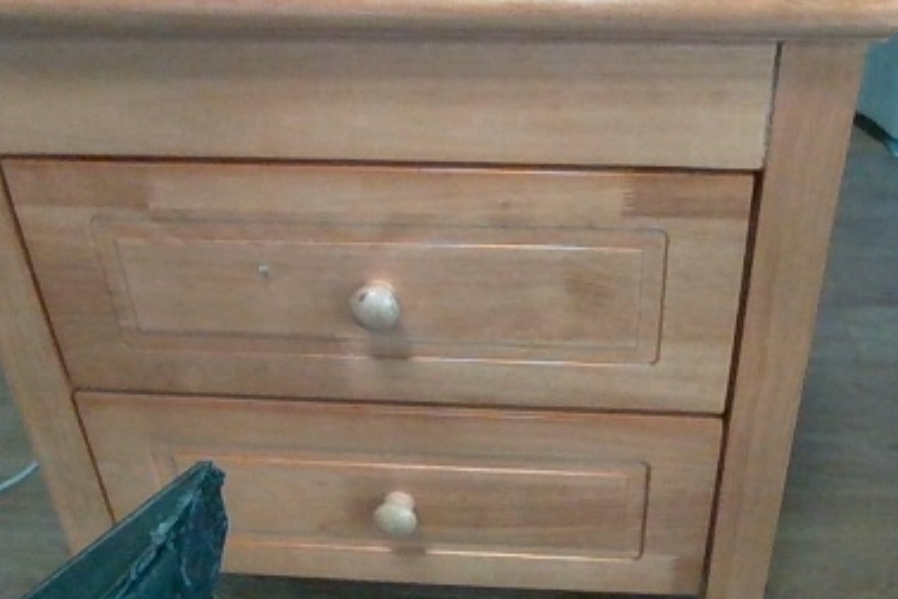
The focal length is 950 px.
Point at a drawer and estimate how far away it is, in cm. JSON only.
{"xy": [559, 500], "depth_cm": 56.5}
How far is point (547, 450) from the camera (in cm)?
54.4
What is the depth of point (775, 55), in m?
0.414
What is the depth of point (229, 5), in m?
0.408
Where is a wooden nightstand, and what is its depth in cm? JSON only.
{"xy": [386, 184], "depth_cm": 46.1}
